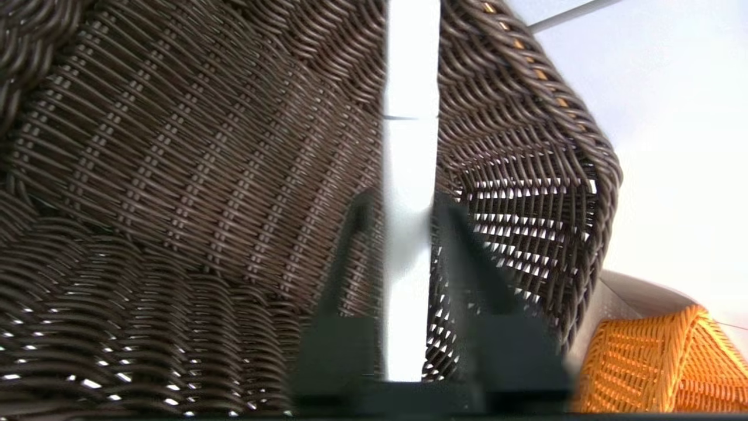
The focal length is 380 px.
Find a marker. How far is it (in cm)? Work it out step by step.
Position in the image: (412, 88)
Endpoints: (382, 189), (433, 191)
Size in the image = √((433 - 382)² + (191 - 189)²) = 51 px
True size ≈ 1.6 cm
Depth = focal length · true size / size in the image = 380 · 1.6 / 51 = 11.9 cm
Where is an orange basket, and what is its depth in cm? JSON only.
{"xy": [660, 363], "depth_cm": 33.0}
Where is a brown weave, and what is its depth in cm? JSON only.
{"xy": [176, 147], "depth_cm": 17.8}
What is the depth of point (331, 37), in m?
0.19
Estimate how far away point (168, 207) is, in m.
0.18
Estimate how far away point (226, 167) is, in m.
0.19
